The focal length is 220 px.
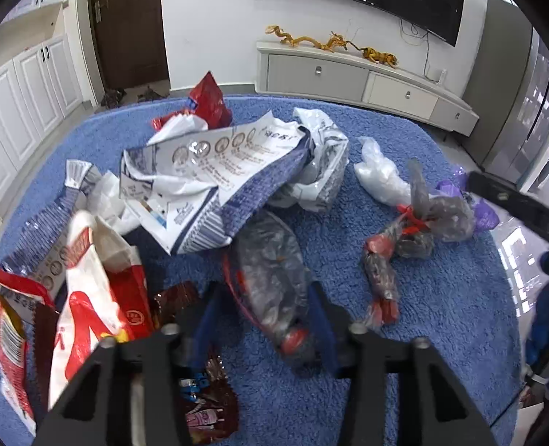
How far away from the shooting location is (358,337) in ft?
0.222

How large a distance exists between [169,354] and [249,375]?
0.197 feet

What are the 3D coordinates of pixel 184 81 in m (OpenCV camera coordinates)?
(-0.609, -0.990, 1.234)

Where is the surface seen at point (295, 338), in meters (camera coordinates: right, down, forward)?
(0.010, 0.052, 0.091)

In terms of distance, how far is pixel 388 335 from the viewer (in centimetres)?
11.4

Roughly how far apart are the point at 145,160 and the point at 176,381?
0.308 feet

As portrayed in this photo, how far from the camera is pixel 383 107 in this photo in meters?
1.195

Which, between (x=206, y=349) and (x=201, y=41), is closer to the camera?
(x=206, y=349)

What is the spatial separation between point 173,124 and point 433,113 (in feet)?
5.857

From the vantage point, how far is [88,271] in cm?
8.1

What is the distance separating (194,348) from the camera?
0.209 feet

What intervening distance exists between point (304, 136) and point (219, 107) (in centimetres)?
6.4

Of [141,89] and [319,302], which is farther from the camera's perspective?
[141,89]

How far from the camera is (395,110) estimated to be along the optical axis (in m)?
1.206

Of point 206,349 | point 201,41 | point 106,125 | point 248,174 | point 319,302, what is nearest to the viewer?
point 206,349

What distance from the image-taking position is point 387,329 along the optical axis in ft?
0.382

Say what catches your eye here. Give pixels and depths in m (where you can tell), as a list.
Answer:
- clear bag (378, 176)
- large white-and-blue printed bag (210, 179): 0.104 m

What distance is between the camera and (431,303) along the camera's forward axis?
0.418 feet
